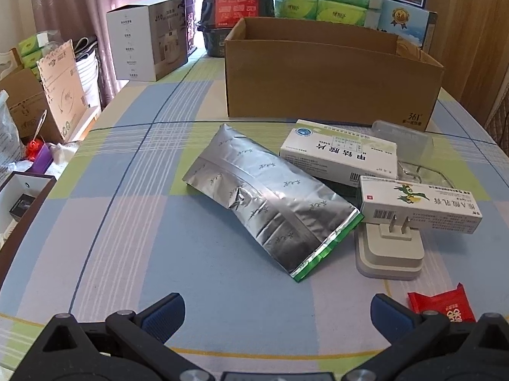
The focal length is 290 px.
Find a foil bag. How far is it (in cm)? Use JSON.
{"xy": [271, 202], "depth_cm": 24.4}
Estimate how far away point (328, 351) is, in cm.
20.3
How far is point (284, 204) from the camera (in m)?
0.244
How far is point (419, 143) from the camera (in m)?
0.318
